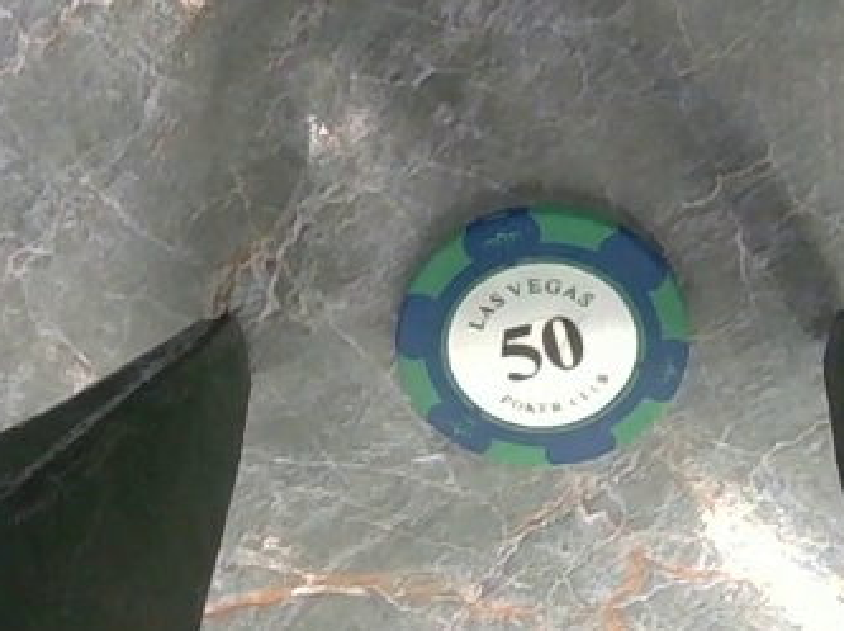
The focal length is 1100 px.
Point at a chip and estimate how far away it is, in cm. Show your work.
Location: (543, 320)
Opposite edges: (396, 337), (690, 337)
Apparent size = 690 - 396 = 294 px
True size ~ 4.0 cm
Depth = focal length * true size / apparent size = 1100 * 4.0 / 294 = 15.0 cm
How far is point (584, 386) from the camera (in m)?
0.15
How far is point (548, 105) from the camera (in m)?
0.14
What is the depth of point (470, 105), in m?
0.14
